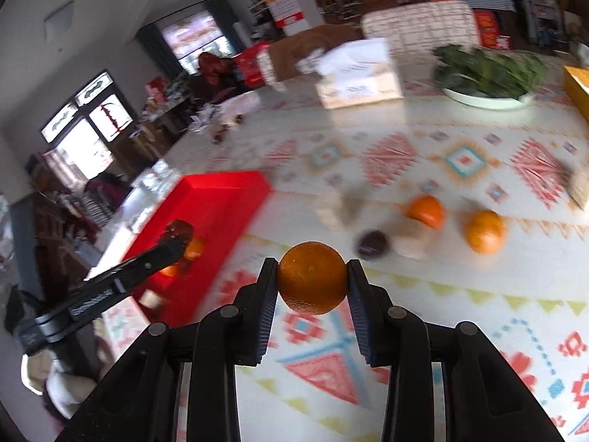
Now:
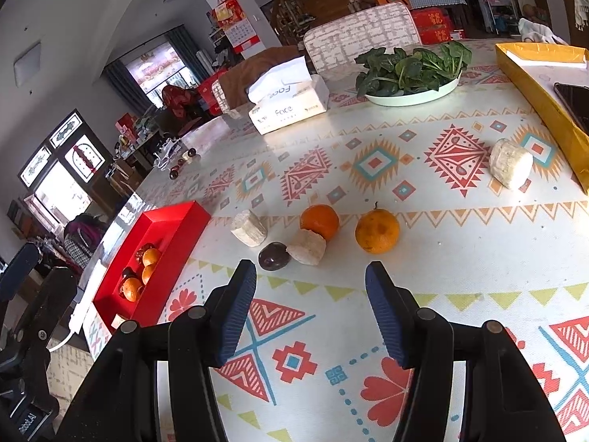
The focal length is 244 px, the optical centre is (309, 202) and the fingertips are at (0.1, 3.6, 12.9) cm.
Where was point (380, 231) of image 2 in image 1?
[493, 232]
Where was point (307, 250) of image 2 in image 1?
[418, 243]
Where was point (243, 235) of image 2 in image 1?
[328, 216]
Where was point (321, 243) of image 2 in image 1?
[432, 236]
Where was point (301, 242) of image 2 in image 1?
[410, 233]
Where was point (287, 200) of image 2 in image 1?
[373, 184]
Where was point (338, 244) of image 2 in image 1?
[439, 239]
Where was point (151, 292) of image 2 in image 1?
[197, 269]
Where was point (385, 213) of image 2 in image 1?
[495, 215]
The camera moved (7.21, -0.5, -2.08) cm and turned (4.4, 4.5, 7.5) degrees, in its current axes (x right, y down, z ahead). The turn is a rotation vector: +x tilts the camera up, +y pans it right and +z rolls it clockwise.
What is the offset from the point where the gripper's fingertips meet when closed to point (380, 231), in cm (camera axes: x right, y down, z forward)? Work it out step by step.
In image 1: (493, 232)
Lens distortion: too large to triangulate
Depth by eye ≈ 16.5 cm
Right of the camera ≈ 4.9 cm
Down from the camera ≈ 2.1 cm
Offset = (right, down, depth) - fingertips = (4.9, 2.1, 16.5) - (0.1, 3.6, 12.9) = (4.8, -1.5, 3.6) cm
Is that point where the fingertips would close? no
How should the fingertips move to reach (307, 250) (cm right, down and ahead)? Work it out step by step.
In image 1: (418, 243)
Lens distortion: too large to triangulate
Depth by eye ≈ 18.8 cm
Right of the camera = (x - centre x) × depth / focal length = (307 - 309) × 18.8 / 244 = -0.2 cm
Down from the camera = (y - centre y) × depth / focal length = (250 - 202) × 18.8 / 244 = 3.7 cm
Offset = (right, down, depth) - fingertips = (-0.2, 3.7, 18.8) - (0.1, 3.6, 12.9) = (-0.3, 0.1, 5.9) cm
Is that point where the fingertips would close? no
